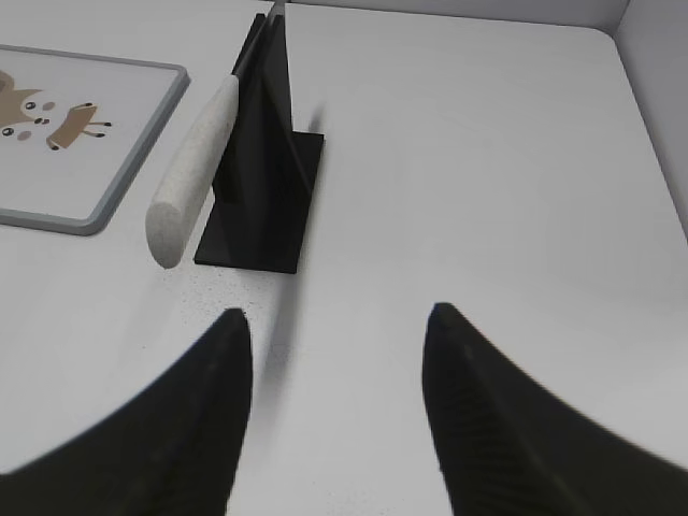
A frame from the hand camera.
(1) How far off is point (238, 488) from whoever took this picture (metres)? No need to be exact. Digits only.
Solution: 0.31
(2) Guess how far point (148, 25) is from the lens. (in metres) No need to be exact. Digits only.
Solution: 0.61
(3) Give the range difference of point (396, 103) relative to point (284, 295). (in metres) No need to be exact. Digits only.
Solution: 0.14
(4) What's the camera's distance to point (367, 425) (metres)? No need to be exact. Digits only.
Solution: 0.33
